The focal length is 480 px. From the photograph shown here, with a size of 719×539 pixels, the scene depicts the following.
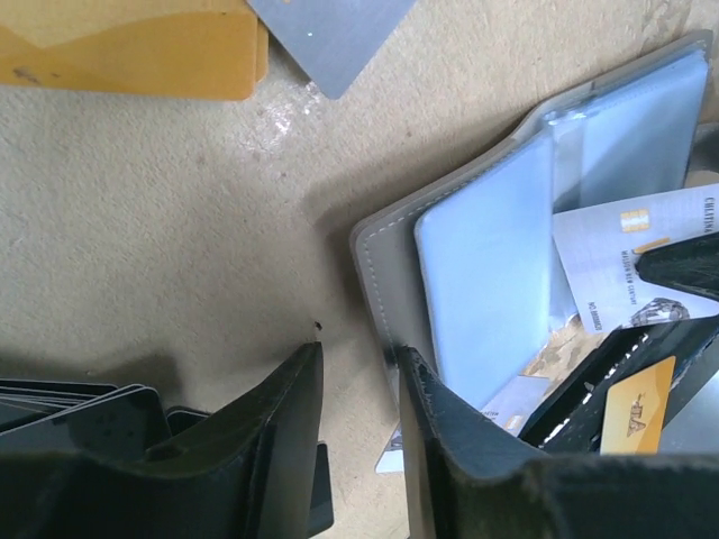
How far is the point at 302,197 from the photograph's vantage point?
0.423 ft

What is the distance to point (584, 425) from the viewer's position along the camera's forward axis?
269 millimetres

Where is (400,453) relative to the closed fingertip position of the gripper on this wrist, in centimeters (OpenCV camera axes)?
(1.7, 5.2, 5.4)

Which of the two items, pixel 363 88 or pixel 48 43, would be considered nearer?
pixel 48 43

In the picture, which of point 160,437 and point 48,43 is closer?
point 48,43

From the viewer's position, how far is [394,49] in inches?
4.80

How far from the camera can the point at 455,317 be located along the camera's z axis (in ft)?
0.495

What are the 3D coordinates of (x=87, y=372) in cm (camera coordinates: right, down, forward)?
(-6.8, 2.6, 12.4)

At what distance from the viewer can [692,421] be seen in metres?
0.349

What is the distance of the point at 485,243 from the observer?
0.477 ft

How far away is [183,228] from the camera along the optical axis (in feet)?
0.390

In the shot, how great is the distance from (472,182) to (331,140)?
0.133 feet

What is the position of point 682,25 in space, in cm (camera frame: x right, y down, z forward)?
(11.5, -8.7, 16.5)

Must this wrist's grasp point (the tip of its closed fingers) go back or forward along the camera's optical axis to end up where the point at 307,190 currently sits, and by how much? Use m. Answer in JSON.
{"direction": "back", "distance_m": 0.019}

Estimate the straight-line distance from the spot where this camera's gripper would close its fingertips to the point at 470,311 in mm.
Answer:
38

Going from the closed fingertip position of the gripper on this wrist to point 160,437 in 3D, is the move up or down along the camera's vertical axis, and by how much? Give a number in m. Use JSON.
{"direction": "down", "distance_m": 0.018}

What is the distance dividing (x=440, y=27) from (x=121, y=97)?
7.9 centimetres

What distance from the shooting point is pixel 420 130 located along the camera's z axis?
0.447 ft

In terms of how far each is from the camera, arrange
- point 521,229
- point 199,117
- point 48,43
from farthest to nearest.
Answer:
point 521,229, point 199,117, point 48,43

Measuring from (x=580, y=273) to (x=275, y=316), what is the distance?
0.379ft

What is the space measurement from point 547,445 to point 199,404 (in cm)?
19.7

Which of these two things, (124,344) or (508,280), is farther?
(508,280)

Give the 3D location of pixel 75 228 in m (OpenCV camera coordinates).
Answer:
(-0.062, -0.009, 0.108)

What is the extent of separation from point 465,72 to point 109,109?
9.0cm

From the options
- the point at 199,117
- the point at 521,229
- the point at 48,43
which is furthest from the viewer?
the point at 521,229

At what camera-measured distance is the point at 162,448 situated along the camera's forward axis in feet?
0.244
